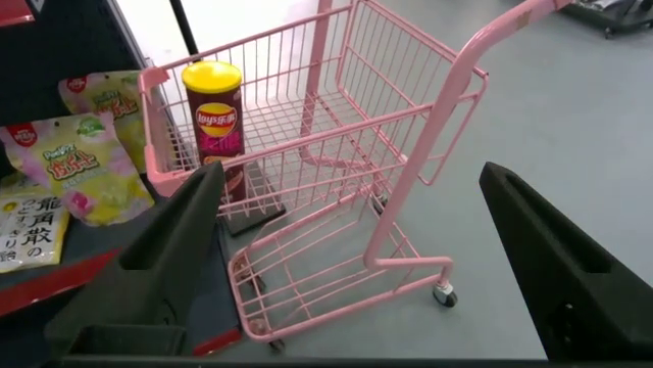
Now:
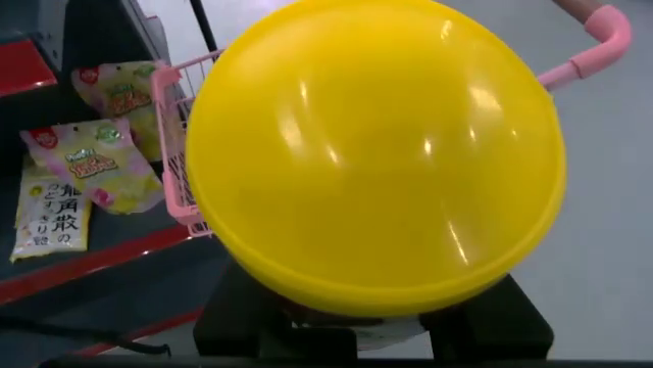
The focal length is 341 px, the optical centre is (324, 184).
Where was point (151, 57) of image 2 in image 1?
[139, 68]
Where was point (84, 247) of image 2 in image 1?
[56, 262]
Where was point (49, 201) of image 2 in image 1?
[22, 216]
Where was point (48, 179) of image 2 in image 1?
[24, 195]
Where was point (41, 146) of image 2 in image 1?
[19, 144]
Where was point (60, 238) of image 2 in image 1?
[30, 252]
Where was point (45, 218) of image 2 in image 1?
[16, 232]
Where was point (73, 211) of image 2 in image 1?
[48, 223]
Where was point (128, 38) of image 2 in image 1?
[117, 47]
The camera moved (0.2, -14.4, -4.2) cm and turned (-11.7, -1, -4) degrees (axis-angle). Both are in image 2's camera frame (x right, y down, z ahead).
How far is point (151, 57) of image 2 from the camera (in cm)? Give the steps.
Same point in image 1: (139, 68)
Lens distortion: small
With the camera's turn undone = (139, 68) rotated by (11.7, 1, 4) degrees = (140, -29)
Parallax in y = -29 - 57 = -86 px
Pixels from centre = -29 - 184 = -213 px
Depth = (focal length * move down - pixels from centre * move ahead) / parallax = (341 * (-14.4) - (-213) * (-4.2)) / (-86) = (-4910.4 - 894.6) / (-86) = -5805 / (-86) = 67.5 cm
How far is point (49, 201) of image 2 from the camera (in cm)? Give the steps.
Same point in image 1: (22, 216)
Lens distortion: small
With the camera's turn undone = (22, 216) rotated by (11.7, 1, 4) degrees = (31, 125)
Parallax in y = 125 - 201 = -76 px
Pixels from centre = 125 - 184 = -59 px
Depth = (focal length * move down - pixels from centre * move ahead) / parallax = (341 * (-14.4) - (-59) * (-4.2)) / (-76) = (-4910.4 - 247.8) / (-76) = -5158.2 / (-76) = 67.9 cm
